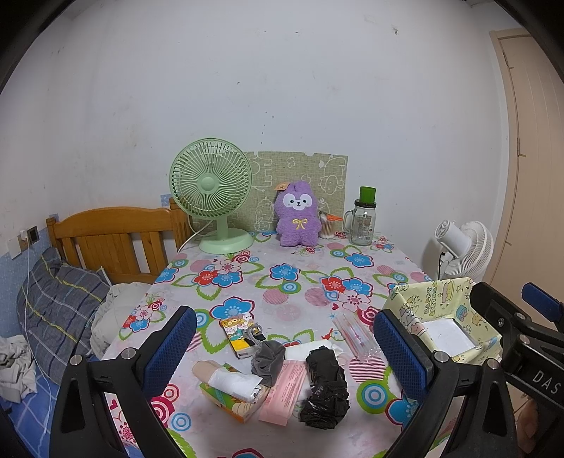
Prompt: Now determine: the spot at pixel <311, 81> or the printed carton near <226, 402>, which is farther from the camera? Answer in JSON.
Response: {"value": "spot at pixel <311, 81>"}

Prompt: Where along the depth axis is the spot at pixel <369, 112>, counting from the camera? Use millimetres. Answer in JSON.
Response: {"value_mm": 636}

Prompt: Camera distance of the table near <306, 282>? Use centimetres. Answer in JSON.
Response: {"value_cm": 48.8}

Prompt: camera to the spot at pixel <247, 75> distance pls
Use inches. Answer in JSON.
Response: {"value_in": 22.3}

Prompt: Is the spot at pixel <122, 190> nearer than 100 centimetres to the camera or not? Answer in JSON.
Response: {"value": true}

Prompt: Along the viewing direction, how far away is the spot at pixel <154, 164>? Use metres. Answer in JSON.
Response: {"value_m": 0.661}

